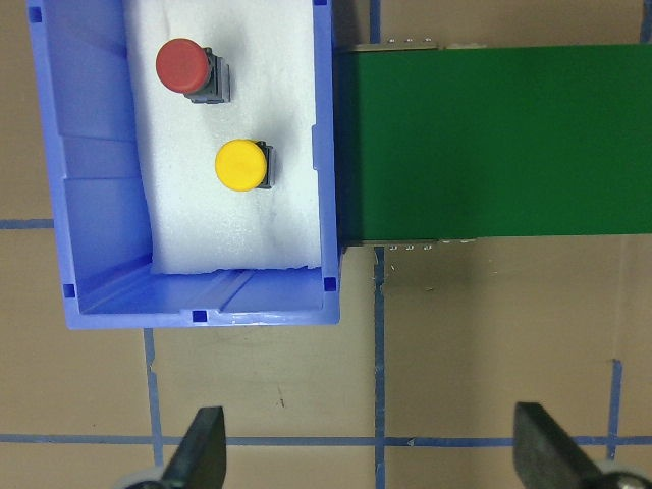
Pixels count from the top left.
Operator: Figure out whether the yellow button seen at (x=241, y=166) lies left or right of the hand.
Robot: Left.
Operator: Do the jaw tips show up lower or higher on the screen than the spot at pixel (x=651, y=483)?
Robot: The jaw tips are higher in the frame.
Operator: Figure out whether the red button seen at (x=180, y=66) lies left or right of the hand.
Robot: Left.
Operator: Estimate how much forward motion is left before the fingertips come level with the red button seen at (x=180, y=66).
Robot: 19.9 centimetres more.
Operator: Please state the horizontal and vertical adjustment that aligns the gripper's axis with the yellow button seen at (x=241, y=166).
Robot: Shift 7.9 centimetres left and 9.4 centimetres up.
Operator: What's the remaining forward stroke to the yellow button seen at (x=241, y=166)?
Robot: 20.2 centimetres or so.
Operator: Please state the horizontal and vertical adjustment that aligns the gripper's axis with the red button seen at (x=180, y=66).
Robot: It's 12.1 centimetres left and 16.6 centimetres up.
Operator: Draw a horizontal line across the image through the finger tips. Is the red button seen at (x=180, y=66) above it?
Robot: Yes.
